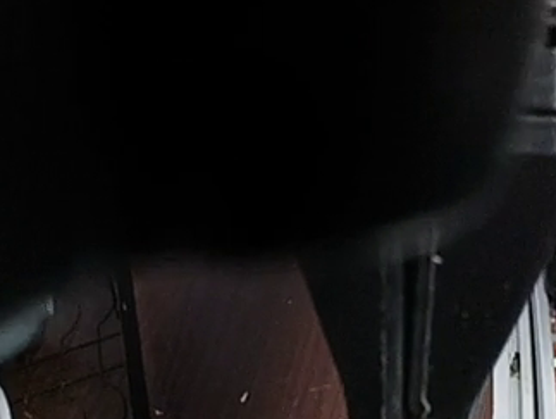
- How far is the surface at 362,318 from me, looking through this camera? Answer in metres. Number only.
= 0.086
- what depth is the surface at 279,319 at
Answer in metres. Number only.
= 0.475
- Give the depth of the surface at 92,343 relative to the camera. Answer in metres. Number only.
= 0.478
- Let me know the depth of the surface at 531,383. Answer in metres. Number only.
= 0.371
